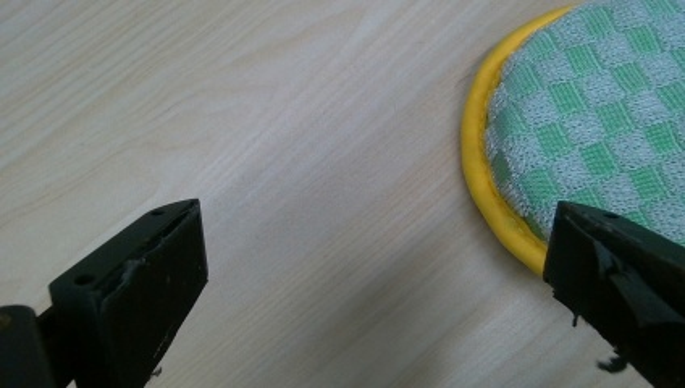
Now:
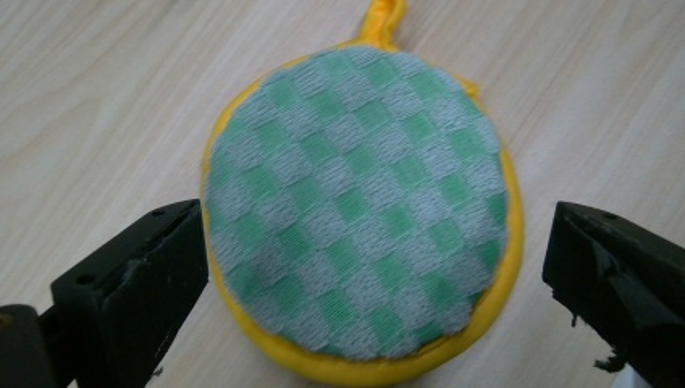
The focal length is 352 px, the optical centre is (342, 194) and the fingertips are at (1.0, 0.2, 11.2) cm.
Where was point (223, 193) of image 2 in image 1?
[529, 101]
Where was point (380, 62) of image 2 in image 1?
out of view
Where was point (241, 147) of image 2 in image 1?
[550, 62]
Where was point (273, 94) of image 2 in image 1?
[589, 23]
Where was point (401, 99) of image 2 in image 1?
out of view
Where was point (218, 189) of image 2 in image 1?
[525, 97]
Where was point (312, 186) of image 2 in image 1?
[622, 111]
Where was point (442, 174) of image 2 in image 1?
out of view
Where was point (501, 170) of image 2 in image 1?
out of view
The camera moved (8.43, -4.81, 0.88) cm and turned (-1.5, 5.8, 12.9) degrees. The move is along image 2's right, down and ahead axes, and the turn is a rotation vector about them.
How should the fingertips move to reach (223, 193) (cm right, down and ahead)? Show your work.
In image 1: (529, 101)
Lens distortion: small
Without the rotation = (529, 101) rotated by (1.5, -5.8, -12.9) degrees = (462, 61)
Parallax in x = 462 - 223 = 239 px
Pixels from centre = 462 - 342 = 120 px
Depth = (focal length * move right - pixels from centre * move ahead) / parallax = (352 * 8.43 - 120 * 0.88) / 239 = (2967.36 - 105.6) / 239 = 2861.76 / 239 = 12.0 cm
Right of the camera = (x - centre x) * depth / focal length = (223 - 342) * 12.0 / 352 = -4.1 cm
Down from the camera = (y - centre y) * depth / focal length = (193 - 194) * 12.0 / 352 = 0.0 cm
Offset = (right, down, depth) - fingertips = (-4.1, 0.0, 12.0) - (1.0, 0.2, 11.2) = (-5.1, -0.2, 0.8) cm
Between the fingers? no
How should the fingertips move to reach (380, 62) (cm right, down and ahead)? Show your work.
In image 1: out of view, so can't triangulate
Depth by eye: about 12.6 cm
Right of the camera = (x - centre x) * depth / focal length = (380 - 342) * 12.6 / 352 = 1.4 cm
Down from the camera = (y - centre y) * depth / focal length = (62 - 194) * 12.6 / 352 = -4.7 cm
Offset = (right, down, depth) - fingertips = (1.4, -4.7, 12.6) - (1.0, 0.2, 11.2) = (0.4, -4.9, 1.4) cm
Between the fingers? no
